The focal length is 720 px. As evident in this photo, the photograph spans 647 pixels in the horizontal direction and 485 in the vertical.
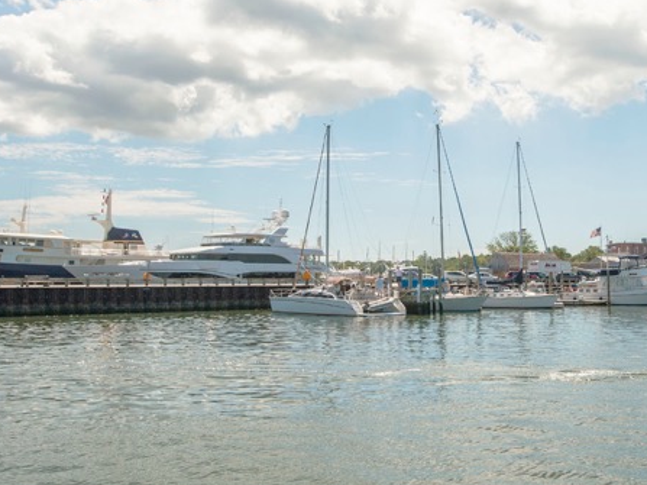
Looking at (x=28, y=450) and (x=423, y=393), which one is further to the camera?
(x=423, y=393)

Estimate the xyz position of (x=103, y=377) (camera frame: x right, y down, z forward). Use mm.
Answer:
(-7560, 4706, 26239)

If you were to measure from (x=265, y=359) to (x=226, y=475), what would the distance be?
60.1ft

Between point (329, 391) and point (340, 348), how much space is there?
525 inches

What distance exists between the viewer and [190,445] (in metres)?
15.4

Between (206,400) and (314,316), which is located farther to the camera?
(314,316)

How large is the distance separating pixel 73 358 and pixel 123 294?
3479 centimetres

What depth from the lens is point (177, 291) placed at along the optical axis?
225ft

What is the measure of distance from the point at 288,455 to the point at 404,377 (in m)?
11.2

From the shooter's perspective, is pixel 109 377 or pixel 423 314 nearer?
pixel 109 377

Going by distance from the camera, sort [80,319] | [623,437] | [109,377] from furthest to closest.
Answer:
1. [80,319]
2. [109,377]
3. [623,437]

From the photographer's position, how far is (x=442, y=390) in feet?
71.7

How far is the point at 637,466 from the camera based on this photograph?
12.2 metres

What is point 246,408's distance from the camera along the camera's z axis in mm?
19551

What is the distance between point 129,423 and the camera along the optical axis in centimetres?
1783

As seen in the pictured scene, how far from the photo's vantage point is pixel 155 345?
3806cm

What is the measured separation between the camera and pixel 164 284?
70.4 meters

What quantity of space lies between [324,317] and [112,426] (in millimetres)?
41343

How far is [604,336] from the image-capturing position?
40230mm

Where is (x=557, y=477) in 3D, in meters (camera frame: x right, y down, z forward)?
(3.99, 4.01, 11.93)

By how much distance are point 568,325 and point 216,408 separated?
36.4 meters

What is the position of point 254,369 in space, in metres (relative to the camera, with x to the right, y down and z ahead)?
(-2.57, 4.85, 27.89)

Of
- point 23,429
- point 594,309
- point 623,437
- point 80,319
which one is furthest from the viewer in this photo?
point 594,309
